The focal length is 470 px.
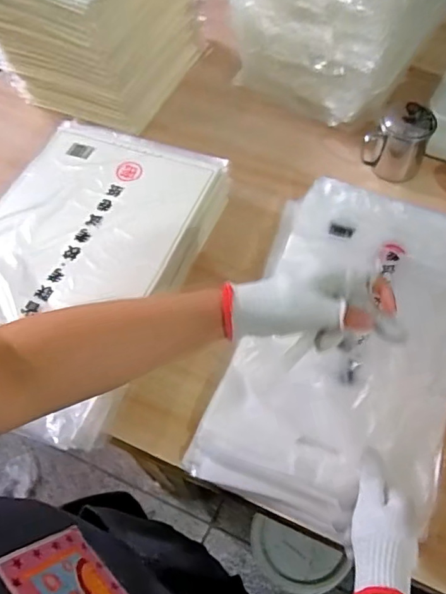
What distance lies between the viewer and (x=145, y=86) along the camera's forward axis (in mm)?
936

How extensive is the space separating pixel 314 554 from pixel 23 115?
108.9 centimetres

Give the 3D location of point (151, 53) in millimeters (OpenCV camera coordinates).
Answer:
(-116, -413, 920)

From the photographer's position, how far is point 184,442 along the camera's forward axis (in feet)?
1.928

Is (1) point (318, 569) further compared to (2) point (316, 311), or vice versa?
(1) point (318, 569)

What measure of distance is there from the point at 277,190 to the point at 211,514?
0.939 meters

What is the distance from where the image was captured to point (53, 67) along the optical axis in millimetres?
885

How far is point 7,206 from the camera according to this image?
72.4 cm

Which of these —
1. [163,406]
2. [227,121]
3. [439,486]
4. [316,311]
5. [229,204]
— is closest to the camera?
[316,311]

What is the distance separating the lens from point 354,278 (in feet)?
1.364

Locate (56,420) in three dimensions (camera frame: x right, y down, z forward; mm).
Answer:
(-180, 140, 521)

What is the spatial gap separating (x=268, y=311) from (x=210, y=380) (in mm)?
254

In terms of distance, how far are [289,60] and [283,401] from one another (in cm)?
60.8

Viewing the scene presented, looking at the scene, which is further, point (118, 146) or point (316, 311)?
point (118, 146)

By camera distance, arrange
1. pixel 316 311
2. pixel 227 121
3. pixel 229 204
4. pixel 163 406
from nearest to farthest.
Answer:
pixel 316 311, pixel 163 406, pixel 229 204, pixel 227 121

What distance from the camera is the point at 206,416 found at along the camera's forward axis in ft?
1.941

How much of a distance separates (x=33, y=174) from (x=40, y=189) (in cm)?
3.3

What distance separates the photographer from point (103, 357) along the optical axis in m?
0.413

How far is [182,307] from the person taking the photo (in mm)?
422

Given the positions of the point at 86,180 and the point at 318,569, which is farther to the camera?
the point at 318,569

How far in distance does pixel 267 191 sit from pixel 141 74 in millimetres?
301

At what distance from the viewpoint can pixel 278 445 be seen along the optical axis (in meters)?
0.561

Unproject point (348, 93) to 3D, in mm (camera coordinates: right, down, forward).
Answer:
(219, -335, 841)
